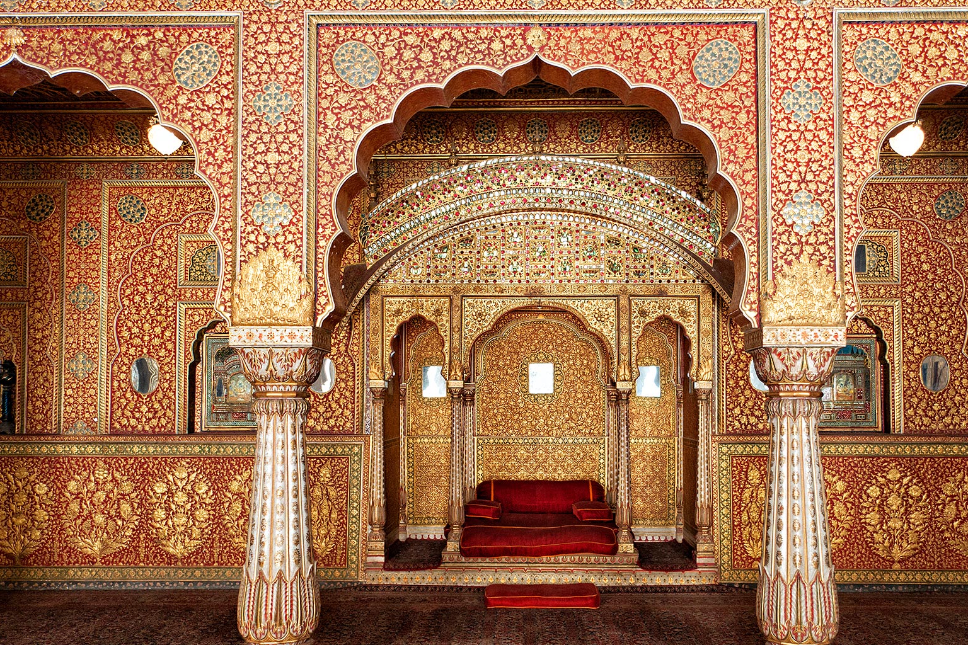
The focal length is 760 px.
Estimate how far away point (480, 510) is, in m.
8.227
